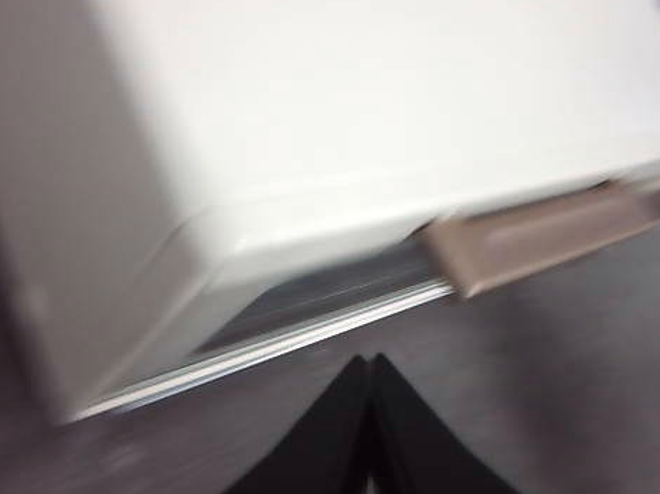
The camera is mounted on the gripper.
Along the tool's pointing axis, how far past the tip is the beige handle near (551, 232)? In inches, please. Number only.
4
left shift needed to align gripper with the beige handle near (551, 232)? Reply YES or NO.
NO
